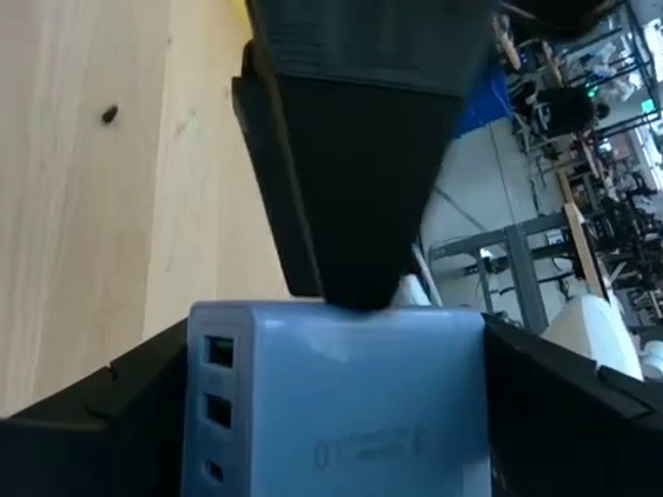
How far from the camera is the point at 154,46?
27.0 centimetres

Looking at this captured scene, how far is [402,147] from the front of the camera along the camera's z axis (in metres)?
0.069

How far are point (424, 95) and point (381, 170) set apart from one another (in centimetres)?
1.2

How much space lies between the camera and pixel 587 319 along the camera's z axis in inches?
11.66

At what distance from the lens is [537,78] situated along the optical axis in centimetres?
523.1

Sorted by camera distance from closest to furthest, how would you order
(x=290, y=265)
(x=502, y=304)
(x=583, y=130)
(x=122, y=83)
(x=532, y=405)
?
(x=532, y=405) → (x=290, y=265) → (x=122, y=83) → (x=502, y=304) → (x=583, y=130)

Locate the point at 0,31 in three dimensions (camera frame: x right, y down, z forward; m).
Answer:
(-0.154, -0.101, 0.192)

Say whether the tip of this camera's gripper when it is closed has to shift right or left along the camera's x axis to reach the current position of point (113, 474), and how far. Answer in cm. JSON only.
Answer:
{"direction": "left", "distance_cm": 2.9}

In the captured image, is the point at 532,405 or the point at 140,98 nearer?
the point at 532,405

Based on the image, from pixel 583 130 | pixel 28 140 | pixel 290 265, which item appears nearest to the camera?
pixel 290 265

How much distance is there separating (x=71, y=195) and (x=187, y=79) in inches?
4.96

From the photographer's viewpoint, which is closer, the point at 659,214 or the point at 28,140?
the point at 28,140

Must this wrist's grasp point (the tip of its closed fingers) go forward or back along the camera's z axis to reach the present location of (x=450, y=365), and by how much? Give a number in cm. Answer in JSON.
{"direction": "back", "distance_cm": 2.4}

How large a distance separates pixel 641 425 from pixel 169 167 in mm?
247

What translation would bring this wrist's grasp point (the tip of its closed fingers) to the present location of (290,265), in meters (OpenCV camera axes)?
(-0.013, -0.014, 0.025)

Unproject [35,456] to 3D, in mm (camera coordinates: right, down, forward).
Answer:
(-29, 20, 41)

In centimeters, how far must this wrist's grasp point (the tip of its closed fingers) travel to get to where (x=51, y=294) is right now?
14.1

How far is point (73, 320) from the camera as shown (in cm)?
18.6

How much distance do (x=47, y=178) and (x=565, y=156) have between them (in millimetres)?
5627

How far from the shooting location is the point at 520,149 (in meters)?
5.349

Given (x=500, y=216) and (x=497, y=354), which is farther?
(x=500, y=216)

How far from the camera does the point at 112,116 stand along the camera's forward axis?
0.753ft

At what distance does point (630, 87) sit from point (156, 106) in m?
5.736

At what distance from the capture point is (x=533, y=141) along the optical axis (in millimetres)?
5190

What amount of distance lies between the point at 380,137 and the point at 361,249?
1.8 centimetres

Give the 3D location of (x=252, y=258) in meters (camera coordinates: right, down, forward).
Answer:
(-0.053, 0.007, 0.292)

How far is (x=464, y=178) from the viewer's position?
12.733ft
